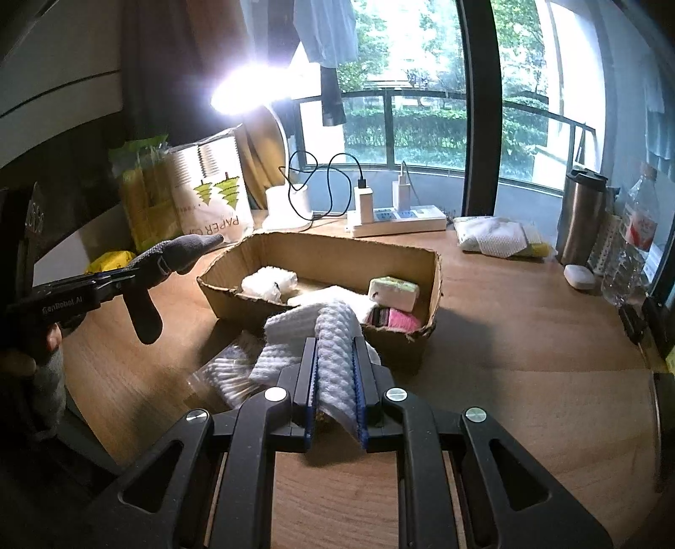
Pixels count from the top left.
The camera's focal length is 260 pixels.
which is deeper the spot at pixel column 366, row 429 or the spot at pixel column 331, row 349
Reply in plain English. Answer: The spot at pixel column 331, row 349, I'd say.
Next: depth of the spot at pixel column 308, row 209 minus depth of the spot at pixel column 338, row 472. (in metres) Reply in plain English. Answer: Depth difference is 0.380 metres.
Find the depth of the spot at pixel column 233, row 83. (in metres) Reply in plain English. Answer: Close to 0.294 metres.
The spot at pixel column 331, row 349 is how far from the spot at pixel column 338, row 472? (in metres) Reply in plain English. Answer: I get 0.135 metres.
